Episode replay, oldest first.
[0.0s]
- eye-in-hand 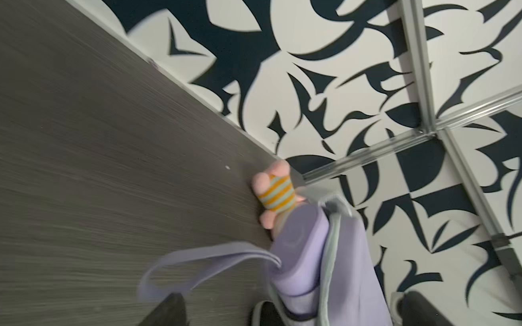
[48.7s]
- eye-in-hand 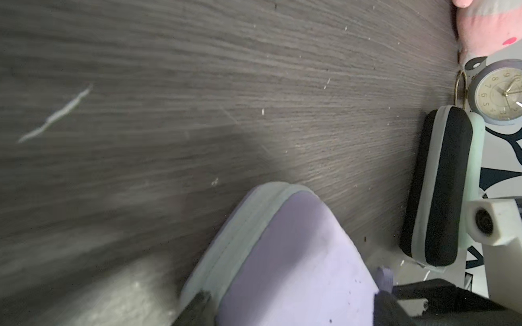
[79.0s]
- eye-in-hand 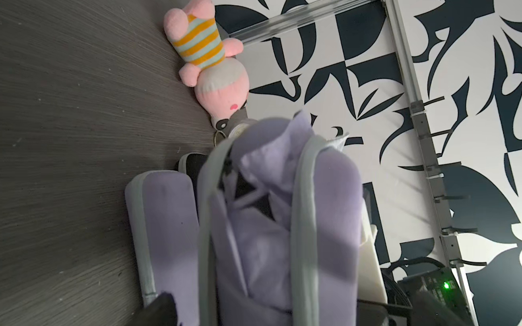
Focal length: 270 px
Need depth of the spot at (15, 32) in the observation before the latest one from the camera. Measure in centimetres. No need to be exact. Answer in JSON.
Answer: {"answer_cm": 8}
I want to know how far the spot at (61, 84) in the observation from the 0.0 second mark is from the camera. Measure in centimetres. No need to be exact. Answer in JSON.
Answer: {"answer_cm": 33}
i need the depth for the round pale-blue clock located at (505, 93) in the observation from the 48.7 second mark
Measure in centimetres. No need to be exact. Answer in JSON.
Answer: {"answer_cm": 34}
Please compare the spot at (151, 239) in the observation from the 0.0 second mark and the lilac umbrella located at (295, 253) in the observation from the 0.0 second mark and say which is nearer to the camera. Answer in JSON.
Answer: {"answer": "lilac umbrella located at (295, 253) in the observation from the 0.0 second mark"}
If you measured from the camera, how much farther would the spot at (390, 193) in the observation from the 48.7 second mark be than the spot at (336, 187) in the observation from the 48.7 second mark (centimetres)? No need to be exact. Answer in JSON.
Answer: {"answer_cm": 7}
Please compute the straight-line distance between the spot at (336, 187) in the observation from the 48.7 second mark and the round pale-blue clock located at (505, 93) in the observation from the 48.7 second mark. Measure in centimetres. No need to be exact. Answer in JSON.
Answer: {"answer_cm": 35}
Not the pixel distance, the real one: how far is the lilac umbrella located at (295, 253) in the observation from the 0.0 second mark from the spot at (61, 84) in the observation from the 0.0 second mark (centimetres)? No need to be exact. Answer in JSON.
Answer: {"answer_cm": 32}
